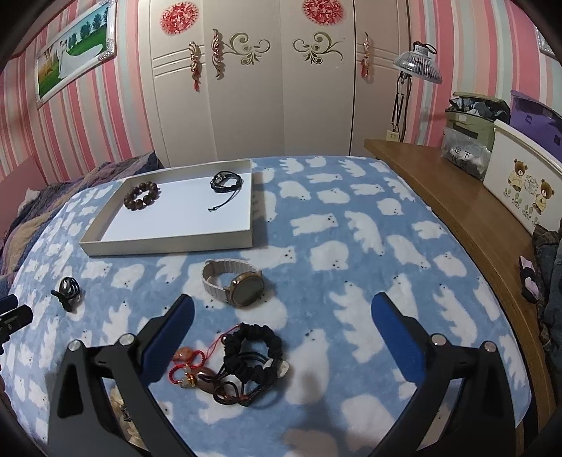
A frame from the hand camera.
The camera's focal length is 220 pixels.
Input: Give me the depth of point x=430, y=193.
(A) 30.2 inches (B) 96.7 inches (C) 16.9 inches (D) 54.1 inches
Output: (C)
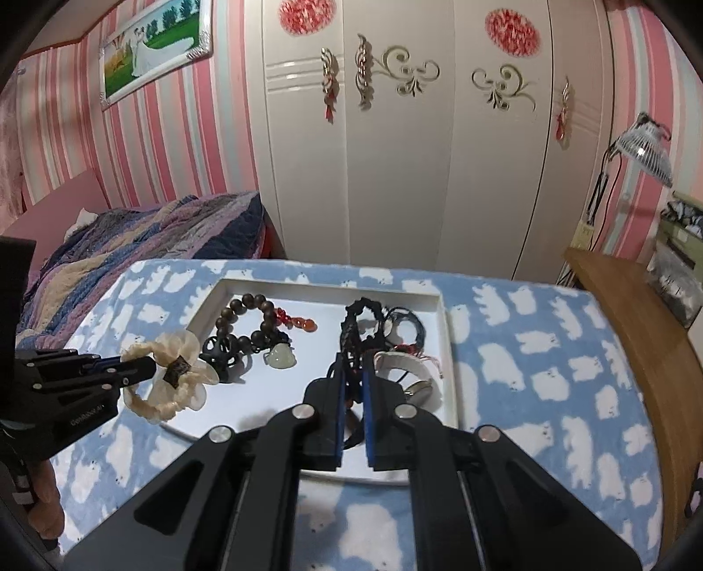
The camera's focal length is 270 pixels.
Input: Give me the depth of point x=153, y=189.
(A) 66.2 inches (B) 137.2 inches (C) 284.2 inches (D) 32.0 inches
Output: (A)
